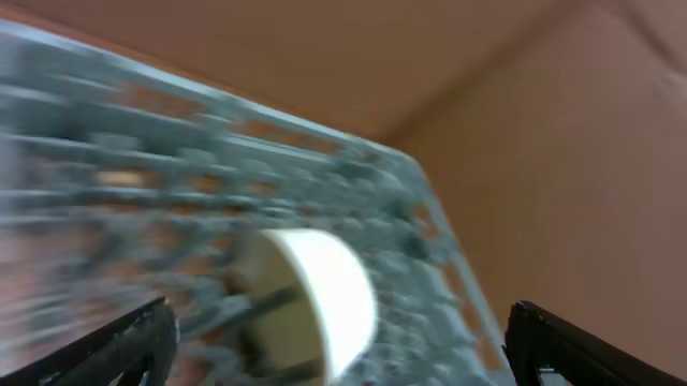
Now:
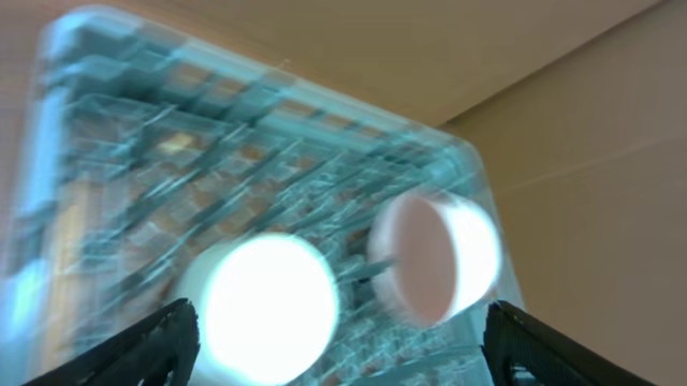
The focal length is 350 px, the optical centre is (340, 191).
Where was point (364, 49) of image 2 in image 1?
[301, 74]
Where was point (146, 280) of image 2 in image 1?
hidden
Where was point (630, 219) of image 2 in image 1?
[551, 207]
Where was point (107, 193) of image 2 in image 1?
[41, 245]
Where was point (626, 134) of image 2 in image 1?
[534, 135]
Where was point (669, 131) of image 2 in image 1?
[565, 129]
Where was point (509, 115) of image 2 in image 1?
[434, 128]
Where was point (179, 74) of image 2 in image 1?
[123, 100]
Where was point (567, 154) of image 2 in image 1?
[490, 158]
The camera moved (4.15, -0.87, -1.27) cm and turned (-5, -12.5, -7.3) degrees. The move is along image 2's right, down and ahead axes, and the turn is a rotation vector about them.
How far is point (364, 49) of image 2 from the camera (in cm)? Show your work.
In image 1: (301, 74)
Lens distortion: small
With the camera's turn undone = (301, 74) rotated by (5, 12.5, 7.3) degrees = (395, 39)
Shift in x = 395 - 364 = 31 px
Pixels from centre = 395 - 340 = 55 px
Depth = (focal length * move right - pixels from centre * move ahead) / shift = (350 * 4.15 - 55 * (-1.27)) / 31 = (1452.5 - (-69.85)) / 31 = 1522.35 / 31 = 49.1 cm
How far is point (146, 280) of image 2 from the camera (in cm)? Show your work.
In image 1: hidden, so can't triangulate
Depth by eye: about 26.0 cm
